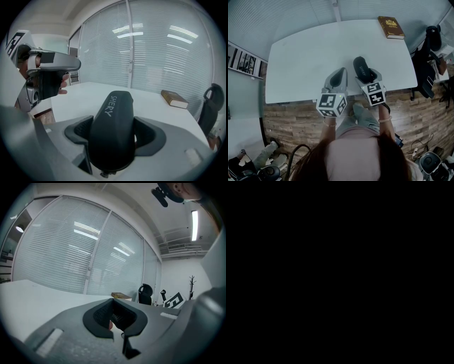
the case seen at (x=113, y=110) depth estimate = 10 cm.
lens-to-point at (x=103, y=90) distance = 51 cm.
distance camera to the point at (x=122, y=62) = 55 cm.
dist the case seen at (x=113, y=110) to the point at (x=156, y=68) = 56 cm.
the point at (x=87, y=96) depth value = 38 cm.
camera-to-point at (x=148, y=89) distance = 49 cm.
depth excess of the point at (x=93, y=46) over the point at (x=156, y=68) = 27 cm.
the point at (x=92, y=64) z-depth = 77 cm.
